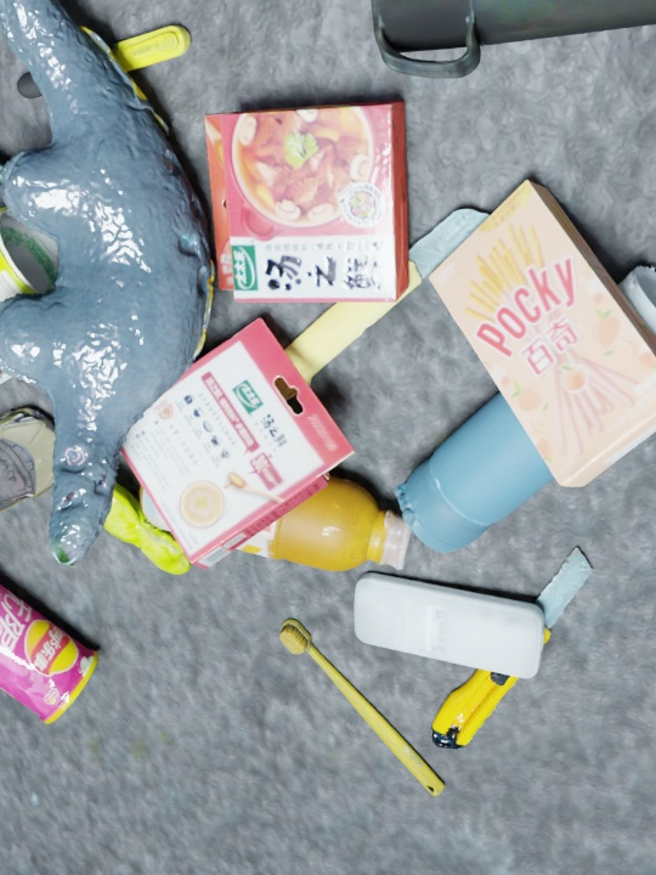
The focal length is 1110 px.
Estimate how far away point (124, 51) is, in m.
0.682
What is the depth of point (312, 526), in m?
0.744
